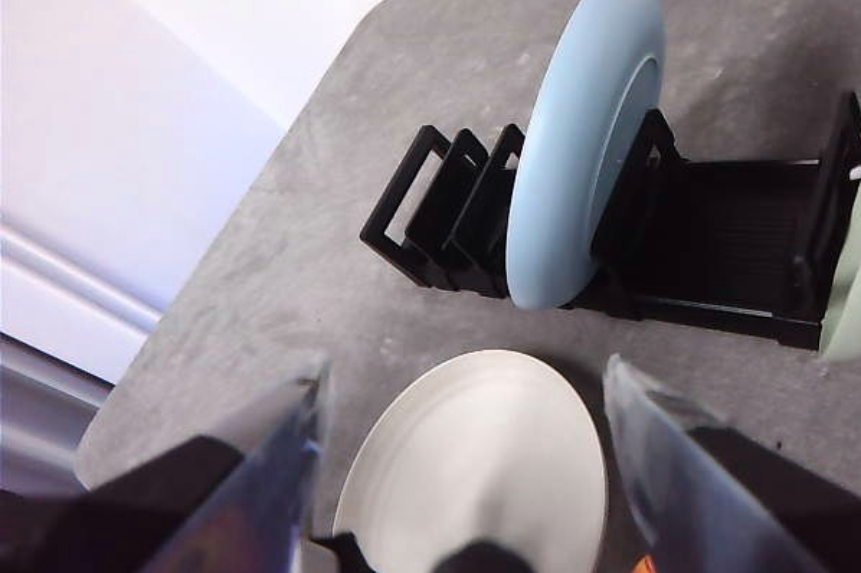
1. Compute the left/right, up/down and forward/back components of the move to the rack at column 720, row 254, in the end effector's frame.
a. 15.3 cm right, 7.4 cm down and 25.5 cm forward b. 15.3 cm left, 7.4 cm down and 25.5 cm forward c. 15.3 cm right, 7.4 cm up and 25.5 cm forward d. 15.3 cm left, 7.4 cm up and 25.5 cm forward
a.
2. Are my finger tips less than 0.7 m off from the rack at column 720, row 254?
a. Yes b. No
a.
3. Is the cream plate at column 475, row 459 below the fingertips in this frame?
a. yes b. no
a.
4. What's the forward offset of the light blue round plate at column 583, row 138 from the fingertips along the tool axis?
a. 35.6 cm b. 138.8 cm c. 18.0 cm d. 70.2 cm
c.
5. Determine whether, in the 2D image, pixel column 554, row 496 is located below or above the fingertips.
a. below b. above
a.
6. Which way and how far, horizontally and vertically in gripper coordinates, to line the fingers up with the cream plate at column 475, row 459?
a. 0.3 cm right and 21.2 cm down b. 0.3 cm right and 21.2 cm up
a.
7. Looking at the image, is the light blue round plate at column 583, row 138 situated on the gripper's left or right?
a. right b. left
a.
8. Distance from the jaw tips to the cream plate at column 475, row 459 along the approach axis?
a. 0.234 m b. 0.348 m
a.
